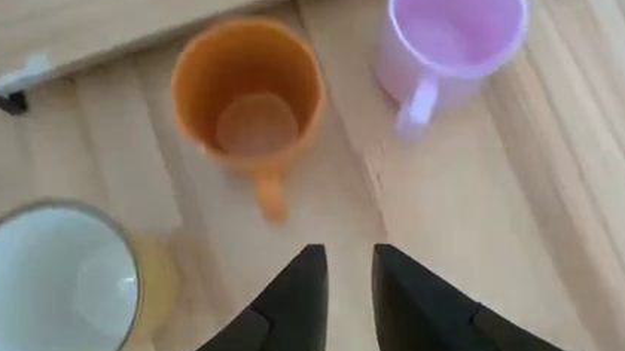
As the crow flies, the orange mug seen at (250, 94) to the point at (378, 6) is 127 mm.
In this image, the depth of the orange mug seen at (250, 94) is roughly 370 mm.
Looking at the point at (424, 321) and the point at (488, 103), the camera sits closer to the point at (424, 321).
The point at (424, 321) and the point at (557, 256) sit about 337 mm from each other.
